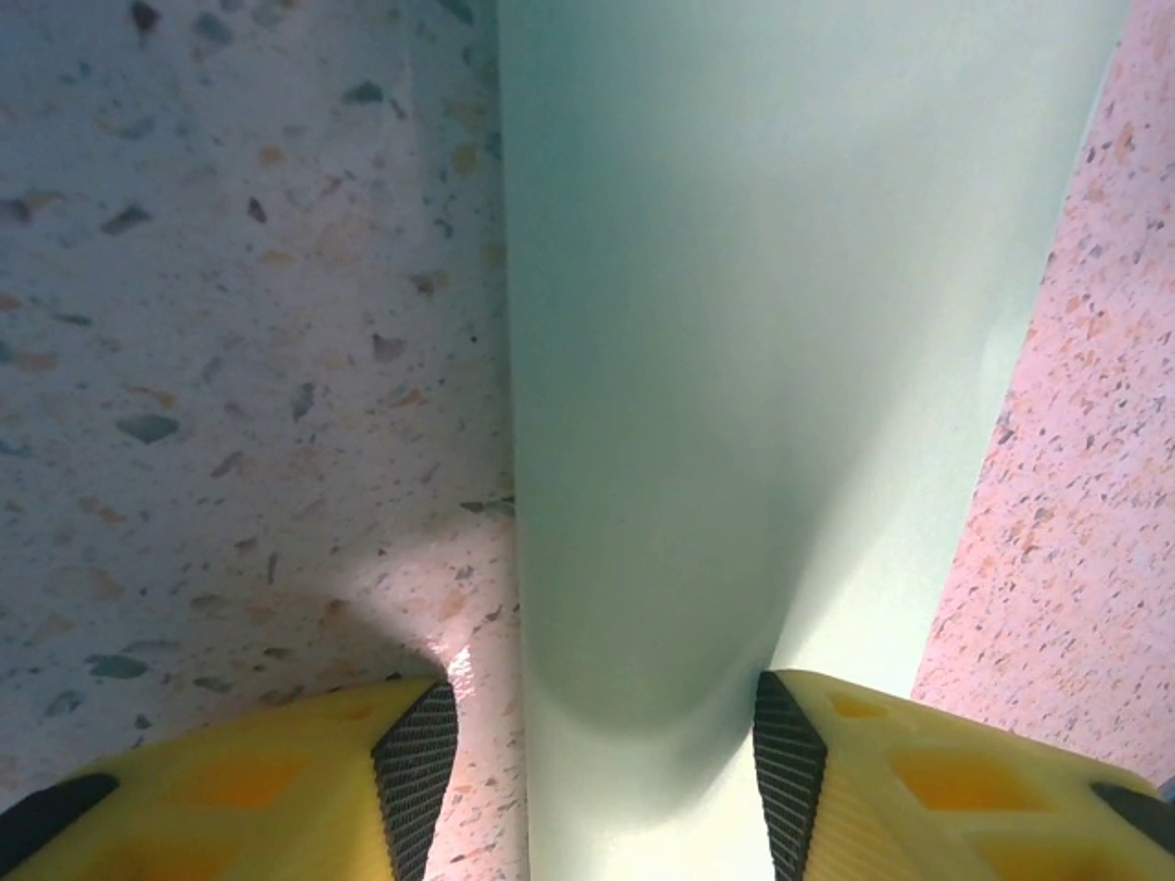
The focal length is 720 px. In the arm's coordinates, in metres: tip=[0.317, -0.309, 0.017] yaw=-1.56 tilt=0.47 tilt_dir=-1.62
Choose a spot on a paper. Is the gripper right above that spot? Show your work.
Paper: pixel (735, 368)
Going straight down, the gripper lands at: (585, 683)
Offset right in the image ≈ 0.020 m
Offset up in the image ≈ 0.042 m
Image right, in the arm's axes = (cos(yaw), sin(yaw)) = (cos(-1.56), sin(-1.56)) = (0.011, -1.000)
Image up, in the arm's axes = (-sin(yaw), cos(yaw)) = (1.000, 0.011)
Move = offset right × image right + offset up × image up = 0.020 × (0.011, -1.000) + 0.042 × (1.000, 0.011) = (0.042, -0.020) m
Goal = tip + move = (0.317, -0.309) + (0.042, -0.020) = (0.359, -0.329) m
Length of the move = √(0.042² + (-0.020)²) = 0.047 m
Lined up (within 0.02 m)? 0.047 ≥ 0.02, so no
